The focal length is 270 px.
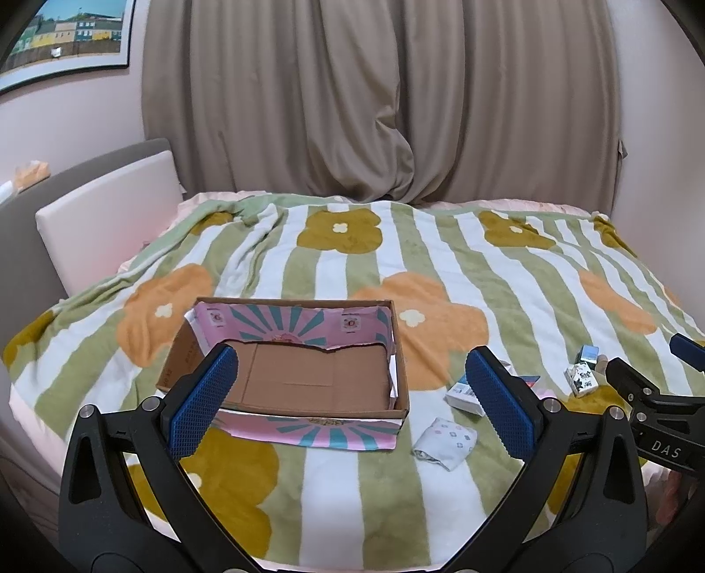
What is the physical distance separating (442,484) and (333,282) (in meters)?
0.441

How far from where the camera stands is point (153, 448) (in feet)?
0.145

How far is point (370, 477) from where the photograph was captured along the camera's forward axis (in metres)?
0.264

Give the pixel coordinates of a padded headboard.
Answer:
[105, 216]

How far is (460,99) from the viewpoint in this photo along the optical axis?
2.609 feet

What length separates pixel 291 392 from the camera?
371 millimetres

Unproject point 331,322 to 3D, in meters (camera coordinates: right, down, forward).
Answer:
(-0.030, 0.078, 0.405)

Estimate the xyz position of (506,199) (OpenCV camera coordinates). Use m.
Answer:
(0.697, -0.320, 1.044)

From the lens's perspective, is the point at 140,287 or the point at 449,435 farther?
the point at 140,287

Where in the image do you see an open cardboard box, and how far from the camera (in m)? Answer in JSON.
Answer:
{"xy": [282, 378], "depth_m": 0.391}

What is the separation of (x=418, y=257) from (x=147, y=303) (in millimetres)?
658

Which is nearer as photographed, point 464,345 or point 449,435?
point 449,435

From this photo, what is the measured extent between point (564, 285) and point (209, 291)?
79.2 cm

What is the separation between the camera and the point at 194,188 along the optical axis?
110.5cm

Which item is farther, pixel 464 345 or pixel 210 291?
pixel 210 291

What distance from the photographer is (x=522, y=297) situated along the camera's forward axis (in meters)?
0.474

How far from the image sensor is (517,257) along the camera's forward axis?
59.0 cm

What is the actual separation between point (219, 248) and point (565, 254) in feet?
3.074

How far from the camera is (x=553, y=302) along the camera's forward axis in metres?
0.442
